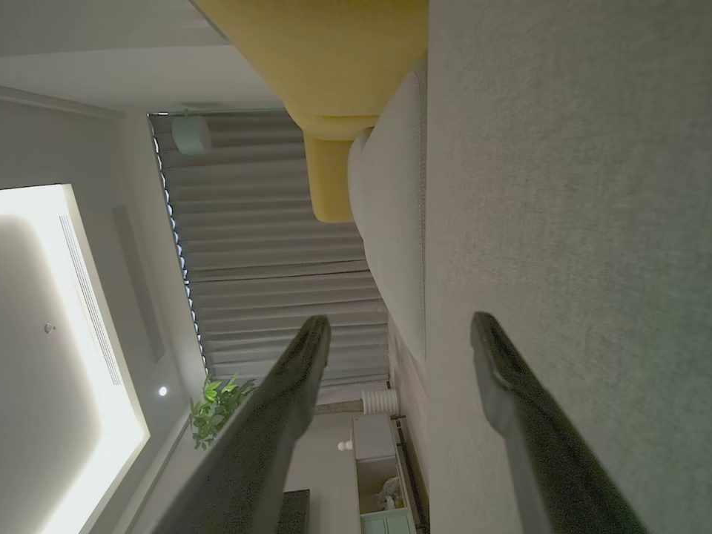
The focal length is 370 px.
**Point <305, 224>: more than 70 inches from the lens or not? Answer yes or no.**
Yes

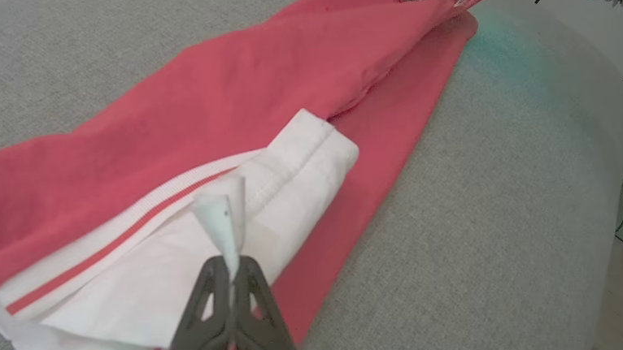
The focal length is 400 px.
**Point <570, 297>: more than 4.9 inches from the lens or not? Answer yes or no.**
Yes

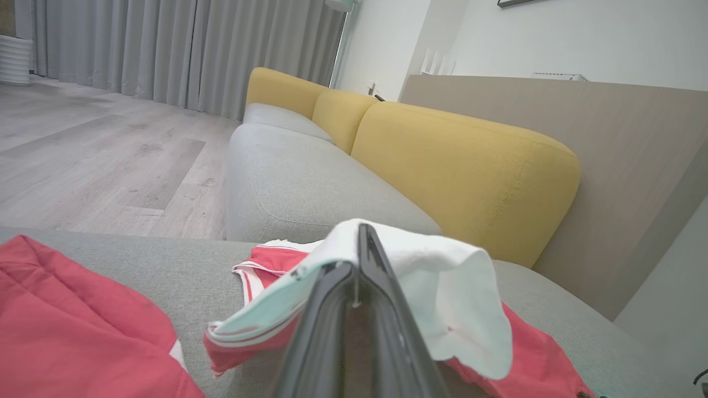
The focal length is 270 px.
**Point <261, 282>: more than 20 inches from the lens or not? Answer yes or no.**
No

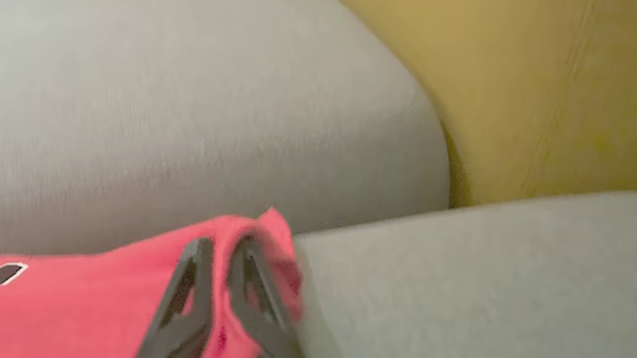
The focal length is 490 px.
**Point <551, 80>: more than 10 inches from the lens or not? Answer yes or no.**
Yes

